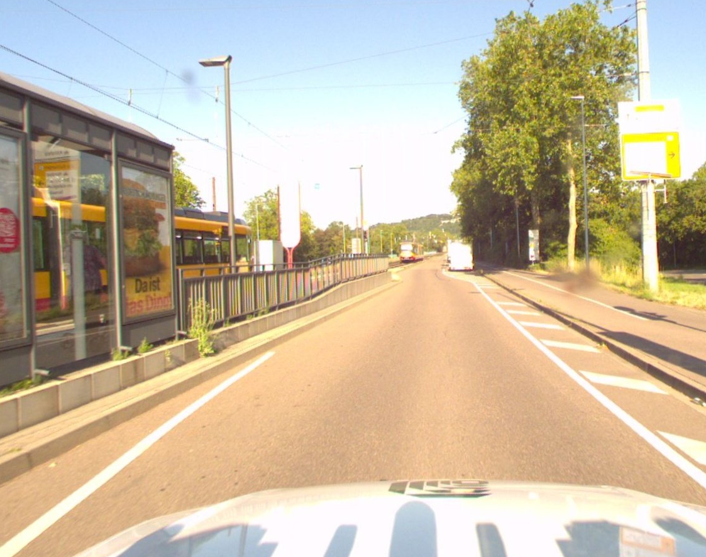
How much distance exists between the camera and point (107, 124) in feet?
22.9

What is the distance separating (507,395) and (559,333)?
5405mm

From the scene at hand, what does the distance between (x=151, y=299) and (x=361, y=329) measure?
5777 mm

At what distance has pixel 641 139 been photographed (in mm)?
19395

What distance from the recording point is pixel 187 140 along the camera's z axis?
21.7m

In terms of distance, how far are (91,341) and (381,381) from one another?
11.6 feet

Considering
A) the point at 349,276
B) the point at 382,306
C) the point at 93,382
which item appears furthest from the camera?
the point at 349,276

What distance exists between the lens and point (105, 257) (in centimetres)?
696

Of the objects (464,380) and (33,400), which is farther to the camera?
(464,380)

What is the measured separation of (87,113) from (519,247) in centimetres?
5090

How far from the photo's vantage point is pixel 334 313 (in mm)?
15640

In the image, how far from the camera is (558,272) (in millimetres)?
36441

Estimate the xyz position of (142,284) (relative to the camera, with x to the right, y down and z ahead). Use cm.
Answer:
(-244, 5, 765)

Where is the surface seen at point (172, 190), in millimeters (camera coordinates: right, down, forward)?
(-2338, -1175, 8453)

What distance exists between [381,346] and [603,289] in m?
15.3

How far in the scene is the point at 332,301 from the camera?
17677mm

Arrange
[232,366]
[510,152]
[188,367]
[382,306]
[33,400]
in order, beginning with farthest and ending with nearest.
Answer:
[510,152], [382,306], [232,366], [188,367], [33,400]

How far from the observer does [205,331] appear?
29.9 feet

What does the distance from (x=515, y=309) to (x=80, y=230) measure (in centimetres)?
1272

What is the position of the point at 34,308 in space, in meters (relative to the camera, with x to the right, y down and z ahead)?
(-2.77, 0.25, 5.84)

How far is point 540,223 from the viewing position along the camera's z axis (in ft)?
146

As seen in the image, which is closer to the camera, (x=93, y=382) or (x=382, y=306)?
(x=93, y=382)
